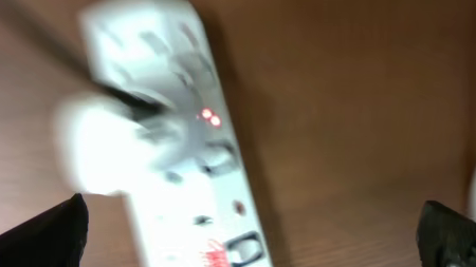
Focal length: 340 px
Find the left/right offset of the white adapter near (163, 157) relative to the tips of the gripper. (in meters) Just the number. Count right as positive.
-0.044
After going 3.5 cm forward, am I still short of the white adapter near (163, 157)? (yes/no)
yes
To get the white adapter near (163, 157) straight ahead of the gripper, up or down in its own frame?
down
